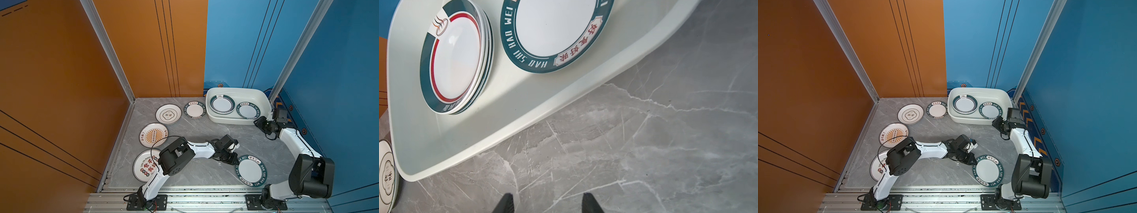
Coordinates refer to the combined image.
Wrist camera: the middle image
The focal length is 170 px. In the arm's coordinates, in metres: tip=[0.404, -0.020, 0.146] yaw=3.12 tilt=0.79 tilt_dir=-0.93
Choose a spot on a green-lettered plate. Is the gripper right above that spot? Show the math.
Green-lettered plate: at (556, 11)
Spot straight below the gripper: (604, 161)
Gap right in the picture ≈ -0.057 m
Gap up in the picture ≈ 0.196 m
Picture right, in the arm's axes = (cos(yaw), sin(yaw)) = (cos(3.12), sin(3.12)) = (-1.000, 0.022)
Picture up, in the arm's axes = (-sin(yaw), cos(yaw)) = (-0.022, -1.000)
Move = gap right · picture right + gap up · picture up = -0.057 · (-1.000, 0.022) + 0.196 · (-0.022, -1.000) = (0.053, -0.197) m
Target = tip + move = (0.404, -0.020) + (0.053, -0.197) = (0.457, -0.217) m
Distance to move = √(0.053² + (-0.197)²) = 0.204 m
Lined up (within 0.02 m)? 0.204 ≥ 0.02, so no
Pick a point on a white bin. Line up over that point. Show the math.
White bin: at (493, 134)
Spot straight below the gripper: (604, 161)
Gap right in the picture ≈ -0.086 m
Gap up in the picture ≈ 0.030 m
Picture right, in the arm's axes = (cos(yaw), sin(yaw)) = (cos(3.12), sin(3.12)) = (-1.000, 0.022)
Picture up, in the arm's axes = (-sin(yaw), cos(yaw)) = (-0.022, -1.000)
Move = gap right · picture right + gap up · picture up = -0.086 · (-1.000, 0.022) + 0.030 · (-0.022, -1.000) = (0.085, -0.032) m
Target = tip + move = (0.404, -0.020) + (0.085, -0.032) = (0.489, -0.052) m
Distance to move = √(0.085² + (-0.032)²) = 0.091 m
Already lined up (within 0.02 m)? 0.091 ≥ 0.02, so no
